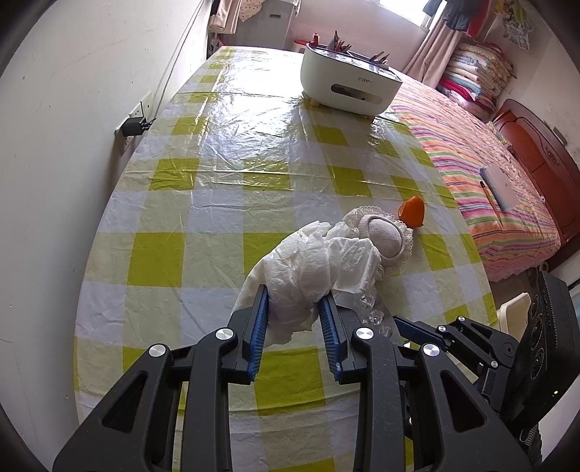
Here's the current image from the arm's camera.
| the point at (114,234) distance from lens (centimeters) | 18 |
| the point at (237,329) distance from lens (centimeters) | 8 |
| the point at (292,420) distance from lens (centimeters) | 14 |
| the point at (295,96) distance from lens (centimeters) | 41 |
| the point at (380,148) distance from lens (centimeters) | 37 |
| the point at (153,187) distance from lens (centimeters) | 22 |
